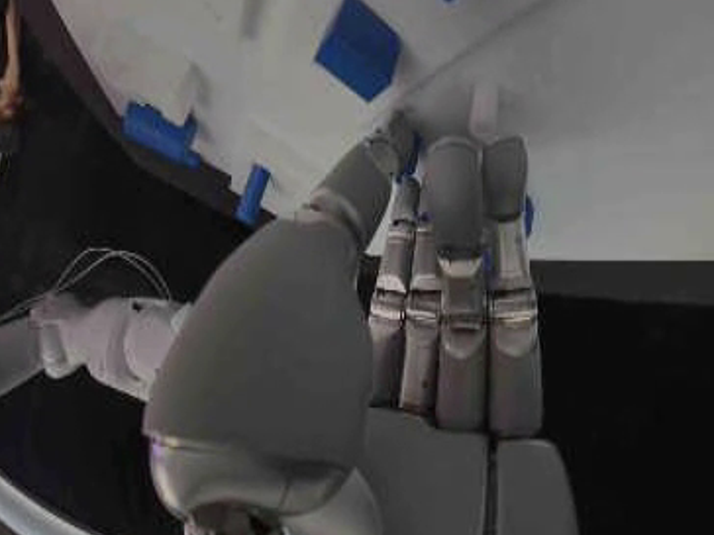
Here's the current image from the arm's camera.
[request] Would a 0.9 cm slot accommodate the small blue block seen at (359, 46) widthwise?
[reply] no
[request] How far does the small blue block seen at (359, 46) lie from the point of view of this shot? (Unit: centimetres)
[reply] 6.5 cm
